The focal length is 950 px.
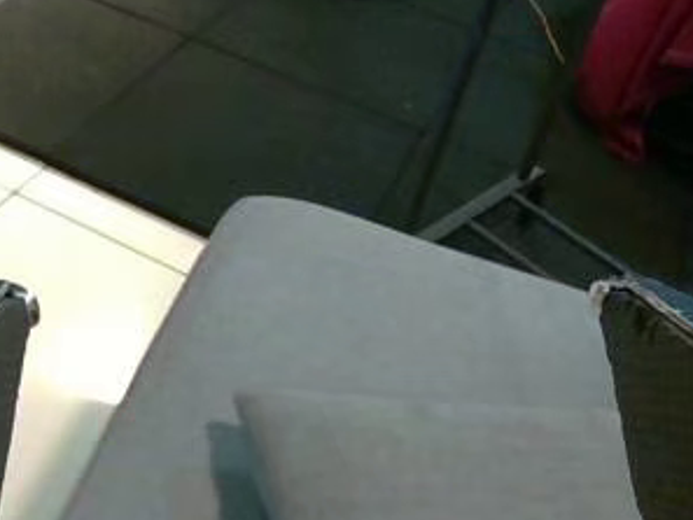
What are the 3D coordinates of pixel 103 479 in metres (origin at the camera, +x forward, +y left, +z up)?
(0.627, 0.161, -0.145)

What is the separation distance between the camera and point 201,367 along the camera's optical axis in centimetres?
71.1

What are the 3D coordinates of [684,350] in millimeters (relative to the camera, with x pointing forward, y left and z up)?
(95, -32, -9)

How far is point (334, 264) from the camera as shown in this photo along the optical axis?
32.79 inches

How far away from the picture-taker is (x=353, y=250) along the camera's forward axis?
851 millimetres

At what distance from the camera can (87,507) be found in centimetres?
61.0

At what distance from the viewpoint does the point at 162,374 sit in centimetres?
70.6

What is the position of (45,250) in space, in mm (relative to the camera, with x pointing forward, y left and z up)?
(1206, 389, 12)

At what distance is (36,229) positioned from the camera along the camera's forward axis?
4.036 ft

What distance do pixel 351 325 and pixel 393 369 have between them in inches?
2.17

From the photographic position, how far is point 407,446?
56.9cm

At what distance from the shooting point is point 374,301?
80.7 centimetres

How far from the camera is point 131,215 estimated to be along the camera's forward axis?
1287 millimetres

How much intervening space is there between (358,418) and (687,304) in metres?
0.497
